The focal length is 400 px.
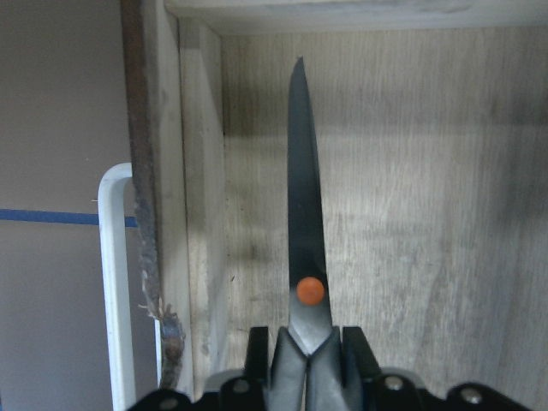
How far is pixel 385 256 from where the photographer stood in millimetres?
222

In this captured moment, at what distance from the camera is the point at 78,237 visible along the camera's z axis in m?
0.354

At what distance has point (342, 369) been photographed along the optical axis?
14.5cm

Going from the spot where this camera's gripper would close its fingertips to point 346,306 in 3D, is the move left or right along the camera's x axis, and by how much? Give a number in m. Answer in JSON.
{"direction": "right", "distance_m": 0.029}

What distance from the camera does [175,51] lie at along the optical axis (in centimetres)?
17.8

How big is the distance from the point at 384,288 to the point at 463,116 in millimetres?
101

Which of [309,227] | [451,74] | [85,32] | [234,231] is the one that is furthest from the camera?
[85,32]

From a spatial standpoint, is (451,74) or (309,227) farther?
(451,74)

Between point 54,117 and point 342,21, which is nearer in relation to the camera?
point 342,21

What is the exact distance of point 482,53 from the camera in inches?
7.76

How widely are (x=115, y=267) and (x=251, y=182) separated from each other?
8.4cm

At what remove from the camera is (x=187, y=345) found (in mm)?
199

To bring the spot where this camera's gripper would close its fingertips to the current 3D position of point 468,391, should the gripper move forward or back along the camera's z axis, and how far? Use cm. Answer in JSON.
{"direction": "back", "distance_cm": 5.6}

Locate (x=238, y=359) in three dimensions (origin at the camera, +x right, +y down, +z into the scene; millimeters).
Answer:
(-23, 94, 245)

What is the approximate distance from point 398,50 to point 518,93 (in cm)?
6.4

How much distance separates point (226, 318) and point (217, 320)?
0.059ft

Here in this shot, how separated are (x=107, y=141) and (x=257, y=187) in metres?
0.179

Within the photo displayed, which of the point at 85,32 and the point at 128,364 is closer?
the point at 128,364

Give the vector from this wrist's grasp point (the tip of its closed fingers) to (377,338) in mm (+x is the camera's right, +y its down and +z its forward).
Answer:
(47, 19, 71)

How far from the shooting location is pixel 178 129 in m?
0.183

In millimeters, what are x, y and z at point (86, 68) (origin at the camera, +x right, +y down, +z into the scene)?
(-155, -114, 327)

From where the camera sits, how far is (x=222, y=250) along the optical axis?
22.4 cm

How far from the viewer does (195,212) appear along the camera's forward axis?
0.195 metres

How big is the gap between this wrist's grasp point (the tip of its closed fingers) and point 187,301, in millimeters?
68

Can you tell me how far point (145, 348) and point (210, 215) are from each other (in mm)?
229

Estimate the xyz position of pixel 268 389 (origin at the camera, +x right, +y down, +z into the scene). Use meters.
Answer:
(-0.002, 0.058, 0.127)

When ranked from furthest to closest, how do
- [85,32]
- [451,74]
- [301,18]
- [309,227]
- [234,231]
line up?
1. [85,32]
2. [234,231]
3. [451,74]
4. [301,18]
5. [309,227]
